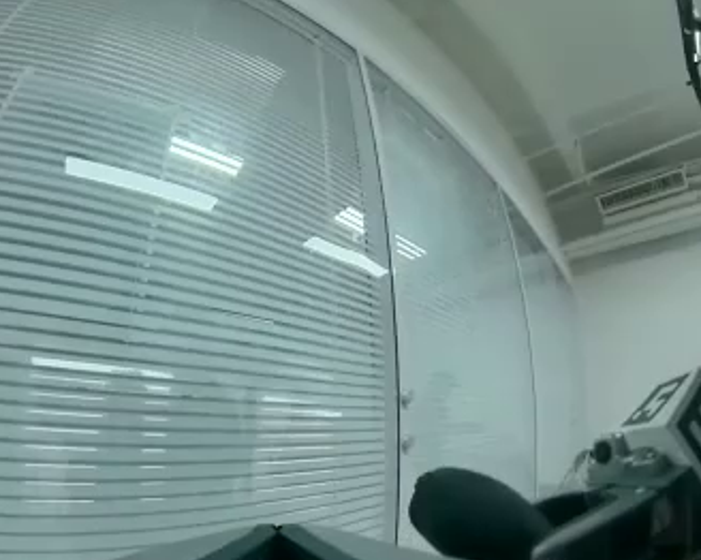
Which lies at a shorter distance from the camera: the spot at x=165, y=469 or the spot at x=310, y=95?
The spot at x=165, y=469.
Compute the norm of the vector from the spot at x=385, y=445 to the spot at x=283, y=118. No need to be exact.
30 in.
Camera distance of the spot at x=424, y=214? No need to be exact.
41 in.
